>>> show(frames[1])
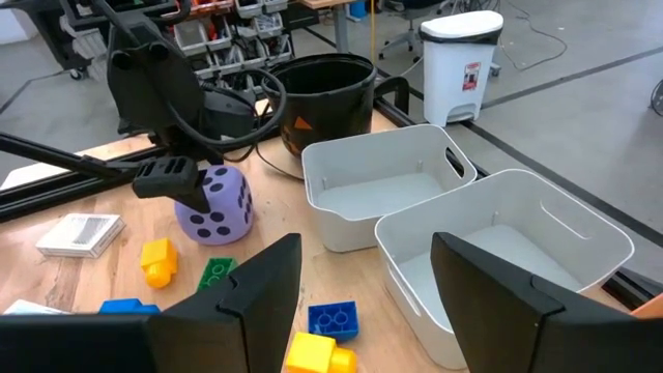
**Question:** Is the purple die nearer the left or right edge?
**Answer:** left

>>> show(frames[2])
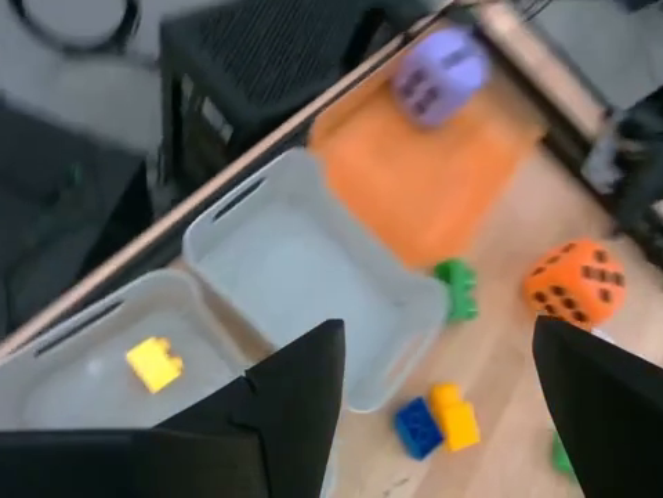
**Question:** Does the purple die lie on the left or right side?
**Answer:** right

